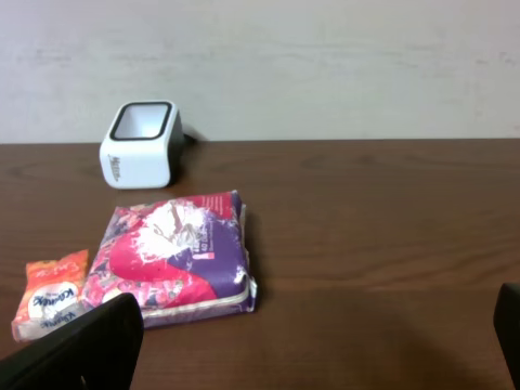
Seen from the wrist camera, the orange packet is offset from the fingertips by 196 millimetres left.
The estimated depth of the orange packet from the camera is 261 millimetres.
